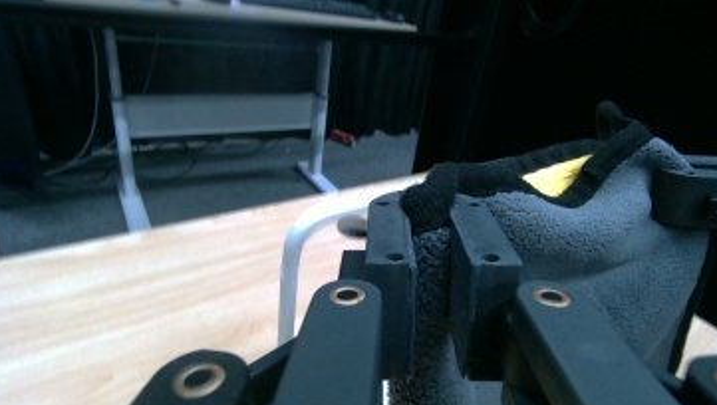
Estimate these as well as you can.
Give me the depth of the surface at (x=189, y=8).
About 102.7 cm
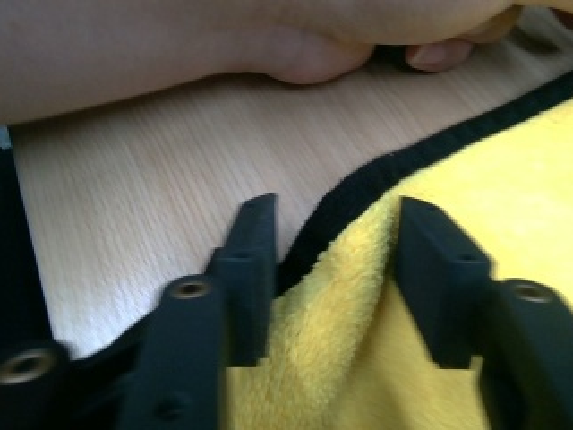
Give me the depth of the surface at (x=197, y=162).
About 13.1 cm
